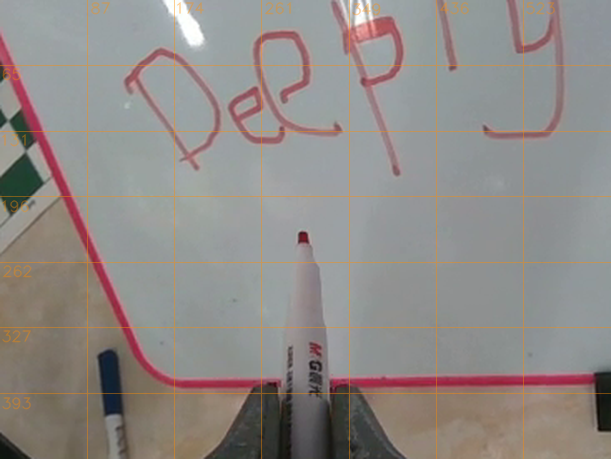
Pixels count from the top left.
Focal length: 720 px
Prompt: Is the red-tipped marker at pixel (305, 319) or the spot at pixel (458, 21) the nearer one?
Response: The red-tipped marker at pixel (305, 319)

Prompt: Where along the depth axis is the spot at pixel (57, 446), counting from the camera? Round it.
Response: 46 cm

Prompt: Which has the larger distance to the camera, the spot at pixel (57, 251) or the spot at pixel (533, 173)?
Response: The spot at pixel (57, 251)

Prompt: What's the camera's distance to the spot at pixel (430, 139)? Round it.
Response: 30 cm

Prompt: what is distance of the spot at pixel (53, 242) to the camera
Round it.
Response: 52 cm

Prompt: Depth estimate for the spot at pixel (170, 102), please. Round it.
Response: 33 cm

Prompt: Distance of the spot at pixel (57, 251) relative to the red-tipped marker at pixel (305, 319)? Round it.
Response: 40 cm

